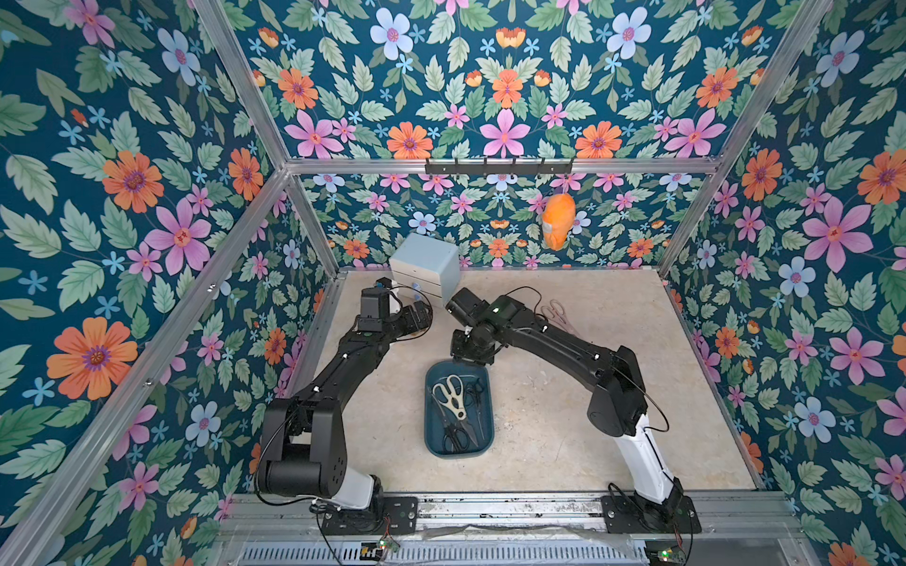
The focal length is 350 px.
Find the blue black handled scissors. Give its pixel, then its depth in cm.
(451, 440), 84.6 cm
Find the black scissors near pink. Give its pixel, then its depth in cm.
(476, 387), 93.4 cm
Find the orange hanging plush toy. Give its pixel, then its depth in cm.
(558, 221), 98.8 cm
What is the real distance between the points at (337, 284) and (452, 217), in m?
0.476
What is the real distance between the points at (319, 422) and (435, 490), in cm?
46.1
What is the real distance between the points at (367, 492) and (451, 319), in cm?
35.8
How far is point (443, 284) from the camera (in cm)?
103.5
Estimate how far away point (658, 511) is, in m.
0.648
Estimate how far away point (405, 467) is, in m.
0.823
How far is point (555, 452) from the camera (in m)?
0.842
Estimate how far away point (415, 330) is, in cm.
81.3
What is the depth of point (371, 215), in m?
1.099
